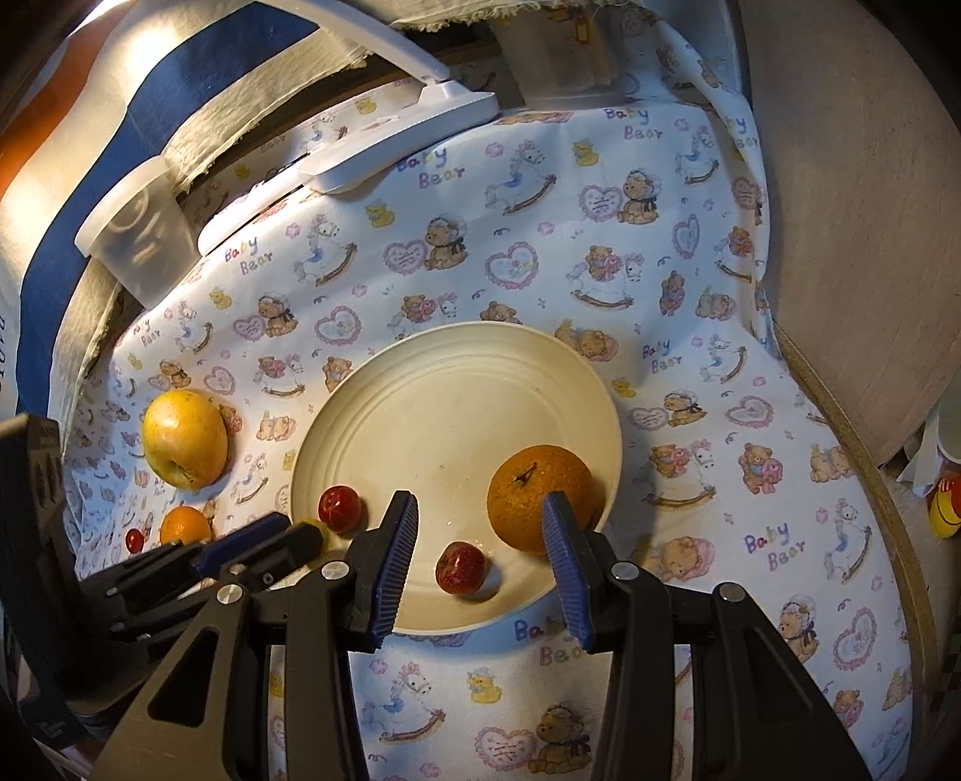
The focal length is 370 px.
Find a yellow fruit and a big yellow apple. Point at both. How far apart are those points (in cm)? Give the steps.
Yellow fruit: at (539, 470), depth ~ 15.3 cm
Big yellow apple: at (185, 432), depth ~ 22.5 cm
Offset across the image ~ 26.1 cm
Depth offset = 22.5 - 15.3 = 7.2 cm
Distance = sqrt(offset across the image**2 + depth offset**2) = sqrt(26.1**2 + 7.2**2) = 27.1 cm
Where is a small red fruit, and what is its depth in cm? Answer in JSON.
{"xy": [462, 565], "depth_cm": 15.1}
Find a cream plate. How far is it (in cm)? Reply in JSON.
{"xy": [428, 419], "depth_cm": 23.6}
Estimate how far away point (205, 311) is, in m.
0.211
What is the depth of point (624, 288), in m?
0.224
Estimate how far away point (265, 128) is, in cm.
21.3
